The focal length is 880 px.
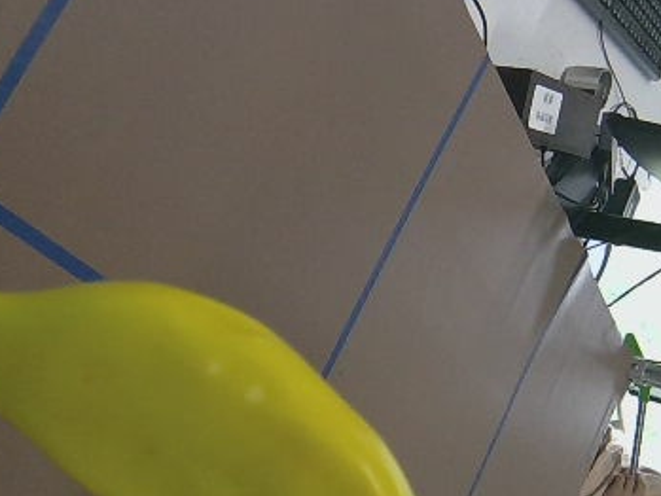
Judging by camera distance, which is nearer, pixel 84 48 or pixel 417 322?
pixel 84 48

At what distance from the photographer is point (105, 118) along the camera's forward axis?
1.732 ft

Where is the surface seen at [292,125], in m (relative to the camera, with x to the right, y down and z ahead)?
(-0.029, -0.092, 0.665)

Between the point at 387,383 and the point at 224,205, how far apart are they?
31.3 cm

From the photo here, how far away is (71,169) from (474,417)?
0.66 m

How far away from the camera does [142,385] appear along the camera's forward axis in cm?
17.3

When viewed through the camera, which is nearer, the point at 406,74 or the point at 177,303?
the point at 177,303

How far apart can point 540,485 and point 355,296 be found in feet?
2.08

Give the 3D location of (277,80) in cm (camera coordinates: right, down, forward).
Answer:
(-3.9, -12.1, 64.1)

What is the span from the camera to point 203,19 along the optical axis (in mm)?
573

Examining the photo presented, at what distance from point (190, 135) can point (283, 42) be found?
106 mm

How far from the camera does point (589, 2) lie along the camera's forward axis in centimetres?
124.7

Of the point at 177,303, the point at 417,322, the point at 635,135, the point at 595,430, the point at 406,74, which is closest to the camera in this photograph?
the point at 177,303

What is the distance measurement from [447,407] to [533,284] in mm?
208

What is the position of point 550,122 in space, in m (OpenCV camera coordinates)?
(0.269, -0.154, 1.098)

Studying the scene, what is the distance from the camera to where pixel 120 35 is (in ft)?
1.72

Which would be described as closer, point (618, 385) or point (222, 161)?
point (222, 161)

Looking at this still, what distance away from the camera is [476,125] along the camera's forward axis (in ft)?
2.89

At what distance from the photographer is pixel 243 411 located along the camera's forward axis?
166 mm

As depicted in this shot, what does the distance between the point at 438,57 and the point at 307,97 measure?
18.2cm

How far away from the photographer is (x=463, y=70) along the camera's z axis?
83.8 centimetres

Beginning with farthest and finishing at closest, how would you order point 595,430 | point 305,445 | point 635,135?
point 595,430 → point 635,135 → point 305,445

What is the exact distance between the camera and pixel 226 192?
2.046ft
